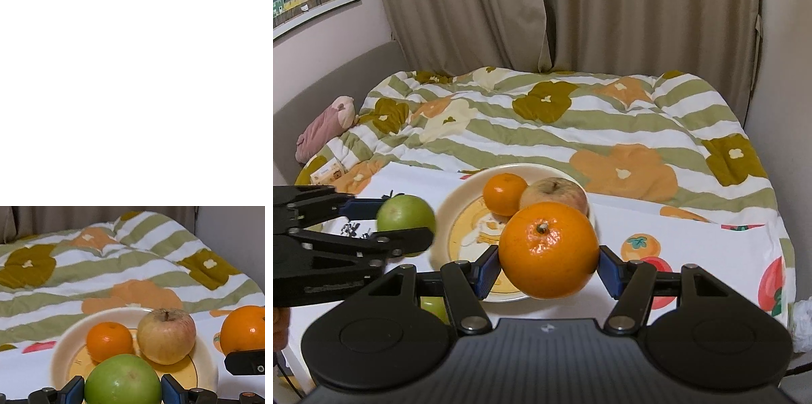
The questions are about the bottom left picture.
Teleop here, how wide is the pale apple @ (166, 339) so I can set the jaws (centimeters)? approximately 7.1 centimeters
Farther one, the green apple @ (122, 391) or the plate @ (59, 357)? the plate
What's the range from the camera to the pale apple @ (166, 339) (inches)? approximately 10.2 inches
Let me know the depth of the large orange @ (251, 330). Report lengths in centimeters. approximately 16.1 centimeters
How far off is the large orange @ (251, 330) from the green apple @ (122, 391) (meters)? approximately 0.109 meters
